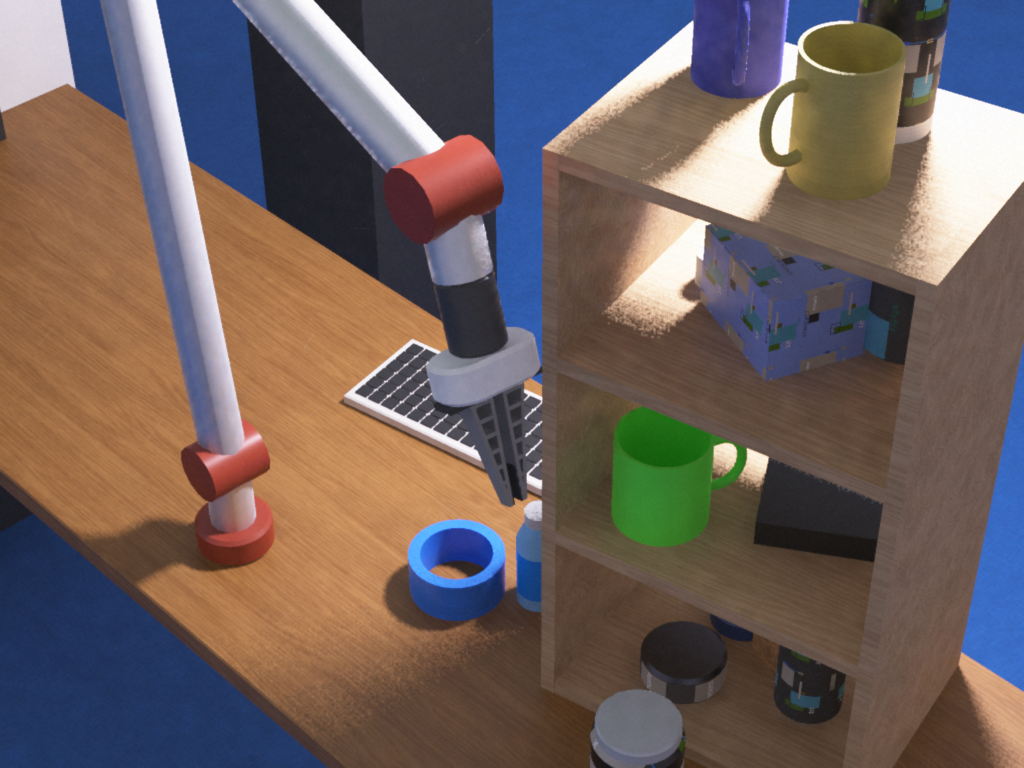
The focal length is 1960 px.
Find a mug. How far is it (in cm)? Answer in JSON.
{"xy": [738, 46], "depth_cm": 152.8}
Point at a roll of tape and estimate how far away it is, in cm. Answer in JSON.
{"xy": [457, 591], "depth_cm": 198.6}
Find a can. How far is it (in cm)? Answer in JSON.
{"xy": [683, 662], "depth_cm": 189.9}
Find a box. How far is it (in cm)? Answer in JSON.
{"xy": [815, 515], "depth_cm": 176.9}
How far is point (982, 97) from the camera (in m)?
4.07
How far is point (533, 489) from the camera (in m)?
2.16
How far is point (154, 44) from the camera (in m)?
1.75
